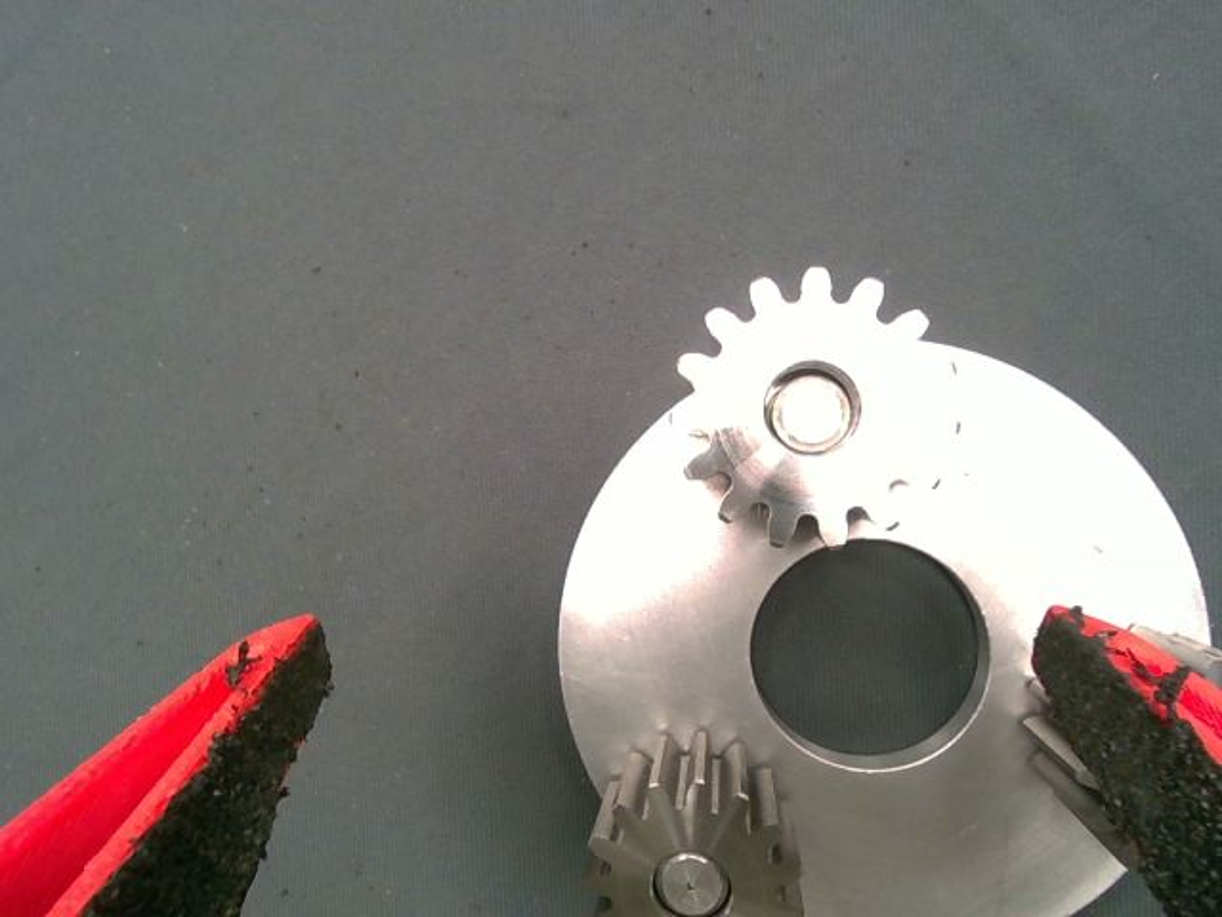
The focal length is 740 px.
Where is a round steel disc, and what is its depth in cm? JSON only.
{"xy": [652, 633], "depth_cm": 16.1}
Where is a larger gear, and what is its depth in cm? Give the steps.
Position in the image: (820, 411)
Opposite edges: (809, 270), (829, 544)
Span in pixels = √((829 - 809)² + (544 - 270)²) = 275 px
Real span ≈ 4.6 cm
Depth = focal length · real span / span in pixels = 740 · 4.6 / 275 = 12.4 cm
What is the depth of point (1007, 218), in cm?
16.1
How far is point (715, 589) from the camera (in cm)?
16.0
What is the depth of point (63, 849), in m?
0.063
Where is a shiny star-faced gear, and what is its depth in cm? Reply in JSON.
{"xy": [688, 851], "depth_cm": 12.8}
